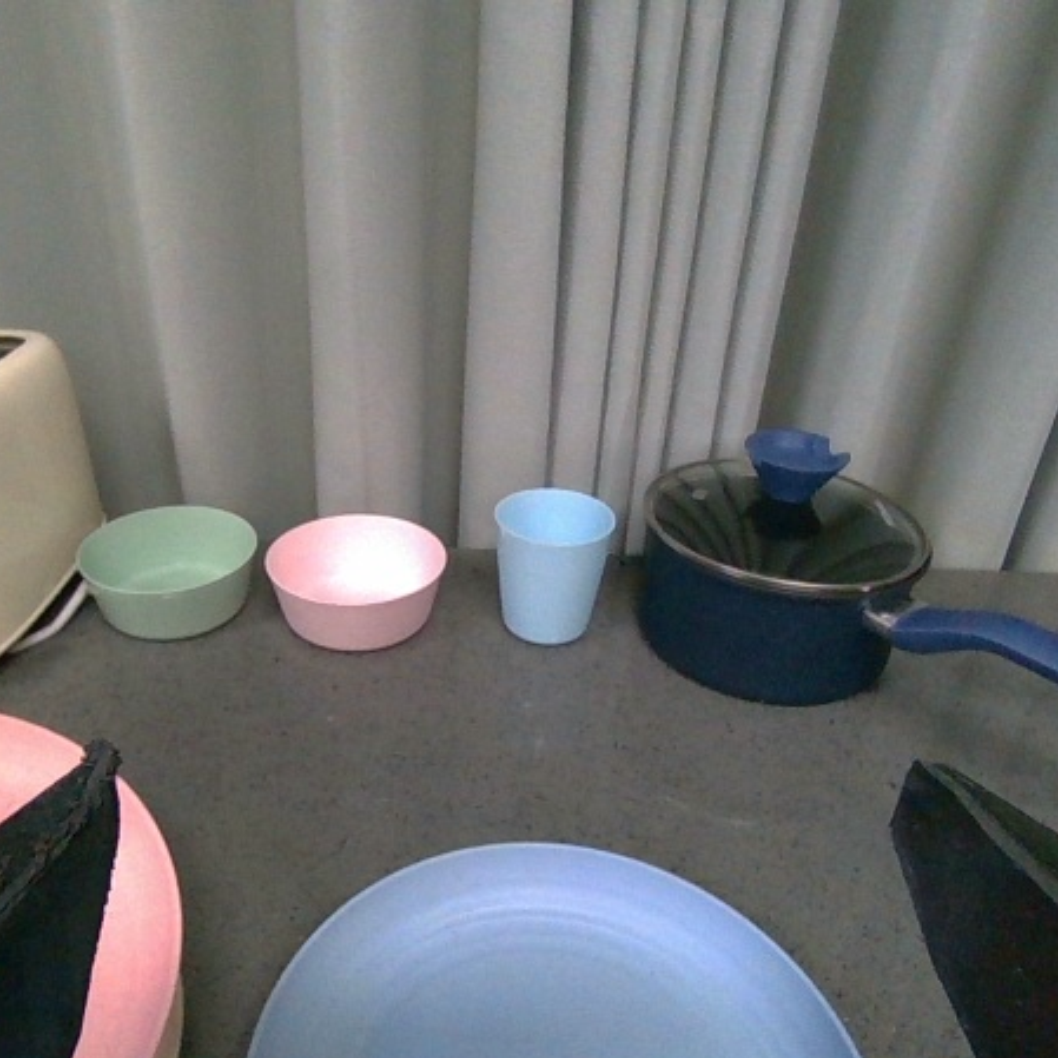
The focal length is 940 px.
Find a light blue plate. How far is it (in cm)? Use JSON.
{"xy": [507, 988], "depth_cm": 38.3}
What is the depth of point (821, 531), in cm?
57.1
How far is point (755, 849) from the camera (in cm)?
46.1
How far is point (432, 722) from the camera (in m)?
0.54
